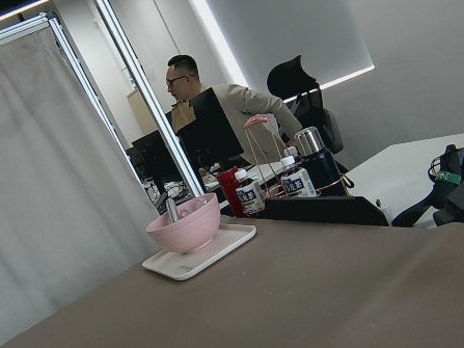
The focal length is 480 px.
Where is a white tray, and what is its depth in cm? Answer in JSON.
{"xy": [179, 266], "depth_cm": 112.0}
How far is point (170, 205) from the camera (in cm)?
125.2
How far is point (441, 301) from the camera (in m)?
0.520
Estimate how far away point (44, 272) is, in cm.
181.7
